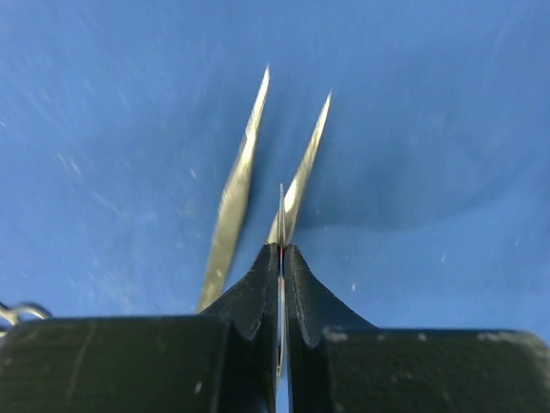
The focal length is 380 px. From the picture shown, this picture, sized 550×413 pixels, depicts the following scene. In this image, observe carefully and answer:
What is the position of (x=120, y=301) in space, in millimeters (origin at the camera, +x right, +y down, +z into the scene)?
(-79, 49, 194)

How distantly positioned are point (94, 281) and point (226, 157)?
9.8cm

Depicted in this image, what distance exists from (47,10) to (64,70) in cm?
2.0

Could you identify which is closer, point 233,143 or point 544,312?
point 233,143

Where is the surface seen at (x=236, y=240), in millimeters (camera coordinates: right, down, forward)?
(-17, 16, 171)

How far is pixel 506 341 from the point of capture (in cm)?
3.2

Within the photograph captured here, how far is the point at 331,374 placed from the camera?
0.103 feet

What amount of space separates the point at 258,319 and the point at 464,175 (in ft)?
0.379

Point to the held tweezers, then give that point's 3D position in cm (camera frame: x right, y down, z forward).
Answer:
(298, 176), at (1.0, -1.2, 15.3)

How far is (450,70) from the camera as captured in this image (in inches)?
5.25

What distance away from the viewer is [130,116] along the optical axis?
149 millimetres

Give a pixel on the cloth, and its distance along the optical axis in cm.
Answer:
(449, 117), 14.1 cm

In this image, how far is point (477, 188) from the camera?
0.502ft

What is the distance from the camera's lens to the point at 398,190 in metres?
0.155

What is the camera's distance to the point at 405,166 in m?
0.150

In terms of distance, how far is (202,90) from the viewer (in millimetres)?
142

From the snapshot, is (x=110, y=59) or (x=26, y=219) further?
(x=26, y=219)

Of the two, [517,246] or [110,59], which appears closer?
[110,59]

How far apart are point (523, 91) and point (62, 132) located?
180 millimetres
